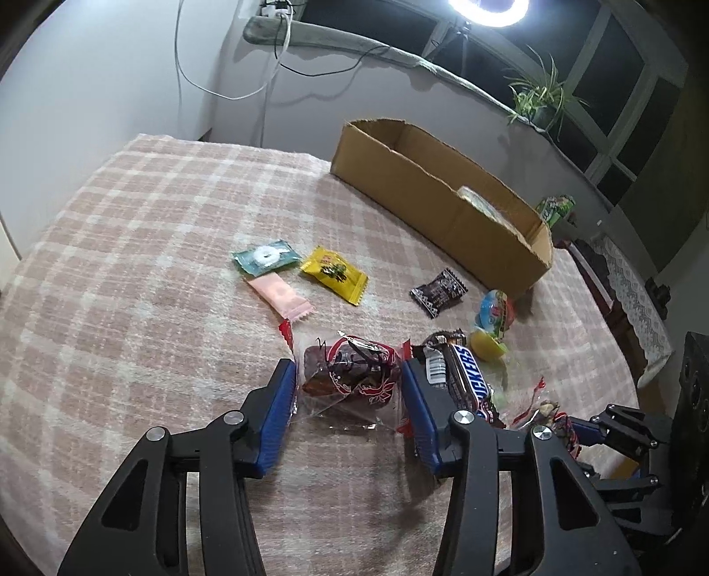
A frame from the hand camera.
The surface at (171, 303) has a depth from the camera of 13.8 cm.
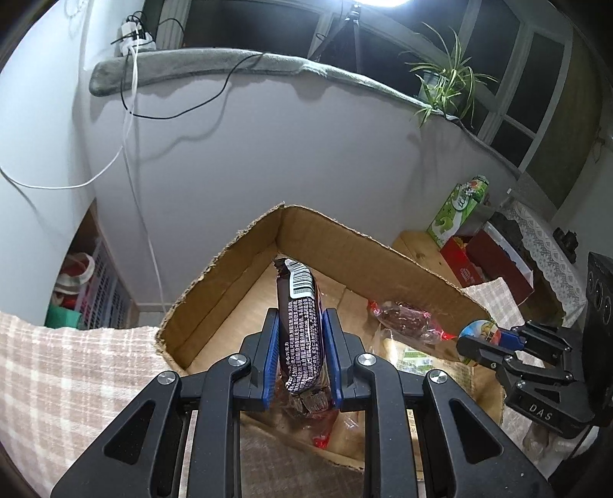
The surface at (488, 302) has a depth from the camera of 29.4 cm.
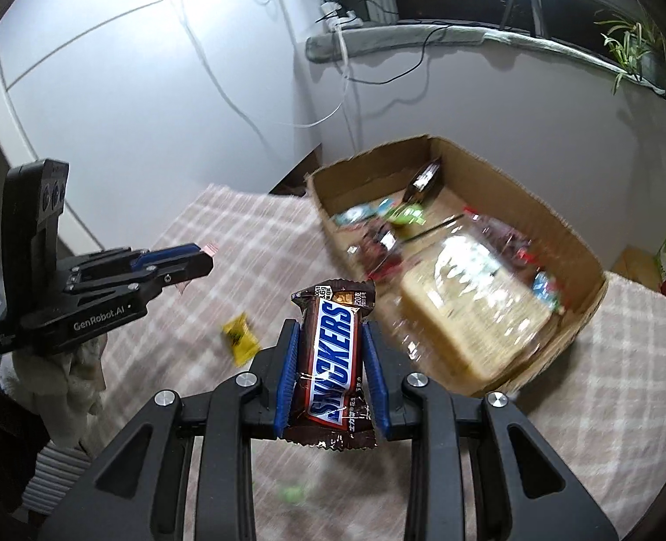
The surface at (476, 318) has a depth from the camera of 15.9 cm.
